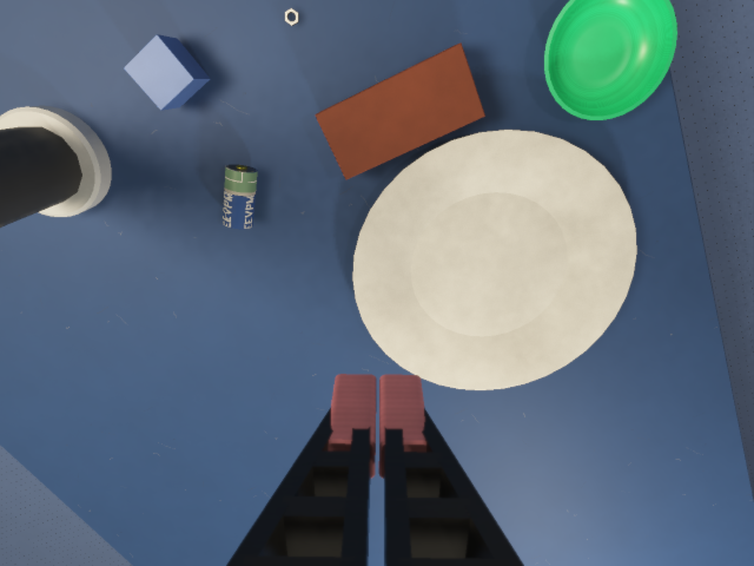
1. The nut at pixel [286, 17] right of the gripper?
no
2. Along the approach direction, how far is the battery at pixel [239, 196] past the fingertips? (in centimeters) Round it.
29 cm
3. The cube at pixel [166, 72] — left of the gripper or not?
yes
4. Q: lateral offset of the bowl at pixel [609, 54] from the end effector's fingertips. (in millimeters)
right 179 mm
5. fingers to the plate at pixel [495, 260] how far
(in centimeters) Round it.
34 cm
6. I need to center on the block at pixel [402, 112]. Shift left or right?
right
